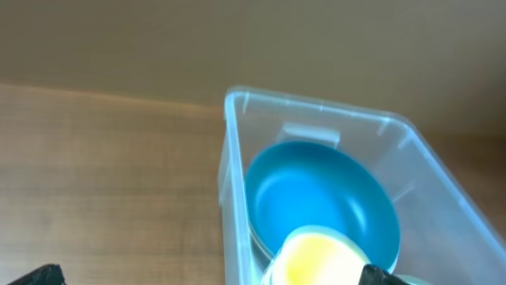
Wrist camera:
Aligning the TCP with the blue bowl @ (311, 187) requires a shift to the right.
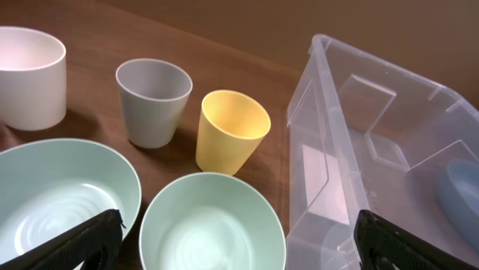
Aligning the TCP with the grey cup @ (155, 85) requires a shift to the left.
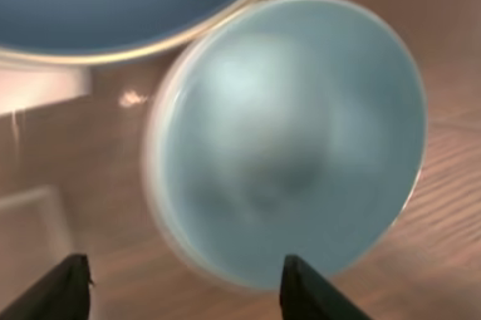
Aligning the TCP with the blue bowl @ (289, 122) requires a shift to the right.
